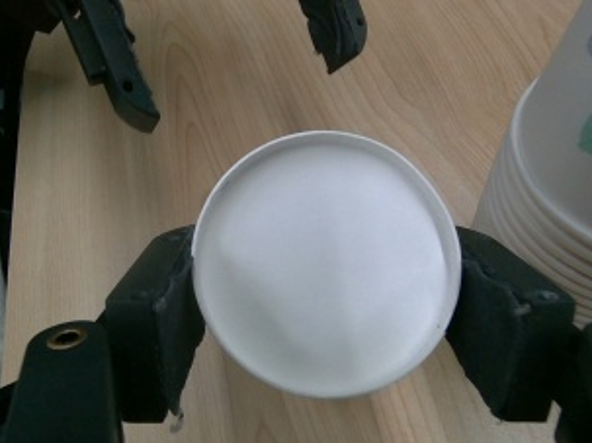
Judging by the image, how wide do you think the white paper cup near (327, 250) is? 0.052 m
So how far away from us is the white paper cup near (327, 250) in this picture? 0.085 m
